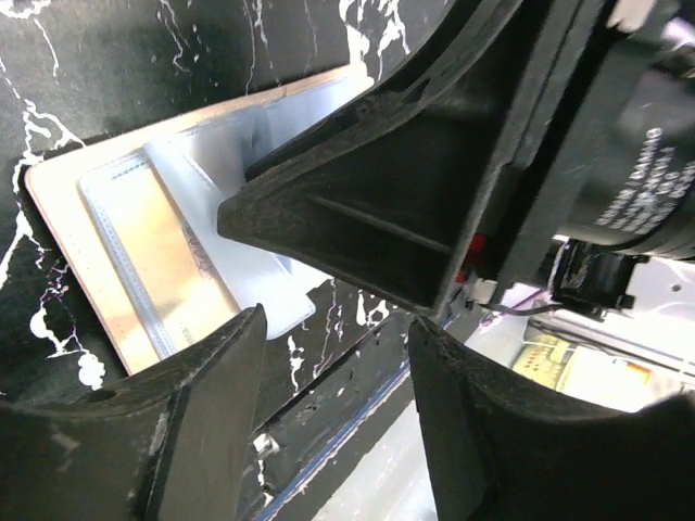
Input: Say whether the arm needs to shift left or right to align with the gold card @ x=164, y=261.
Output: That's left.
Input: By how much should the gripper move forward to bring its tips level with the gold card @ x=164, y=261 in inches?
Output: Looks like 0.7 in.
